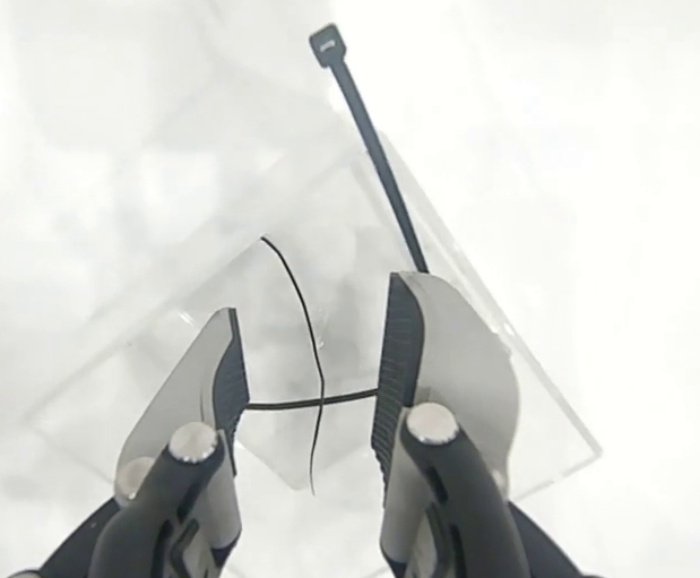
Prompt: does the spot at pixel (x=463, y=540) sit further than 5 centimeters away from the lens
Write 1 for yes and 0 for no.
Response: 1

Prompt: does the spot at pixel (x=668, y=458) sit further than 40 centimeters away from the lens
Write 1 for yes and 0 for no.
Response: 0

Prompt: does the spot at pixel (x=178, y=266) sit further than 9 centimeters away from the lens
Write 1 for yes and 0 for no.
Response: 1

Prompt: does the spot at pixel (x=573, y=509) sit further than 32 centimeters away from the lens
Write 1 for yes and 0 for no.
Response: 0

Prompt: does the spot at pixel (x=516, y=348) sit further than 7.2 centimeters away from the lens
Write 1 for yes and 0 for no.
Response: 1

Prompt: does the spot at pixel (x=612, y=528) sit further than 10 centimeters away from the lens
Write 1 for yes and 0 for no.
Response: 1

